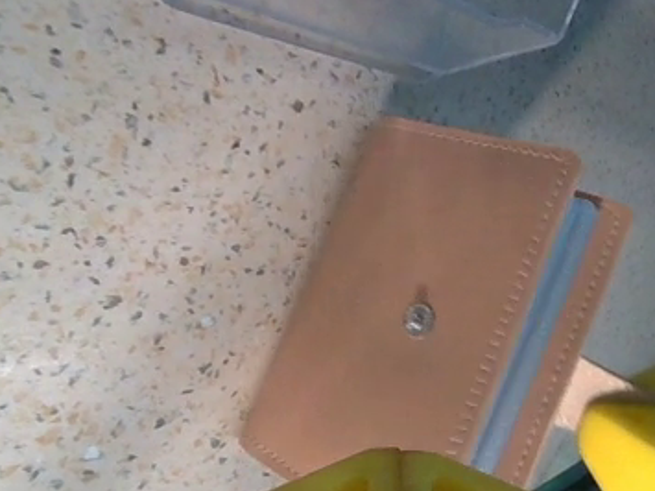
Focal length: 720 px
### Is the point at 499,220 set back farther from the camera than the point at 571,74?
Nope.

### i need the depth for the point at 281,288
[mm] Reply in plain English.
The distance between the camera and the point at 281,288 comes out to 212 mm.

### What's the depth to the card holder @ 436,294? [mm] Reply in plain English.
The card holder @ 436,294 lies at roughly 189 mm from the camera.

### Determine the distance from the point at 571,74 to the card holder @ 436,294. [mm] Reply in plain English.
The point at 571,74 and the card holder @ 436,294 sit about 174 mm from each other.

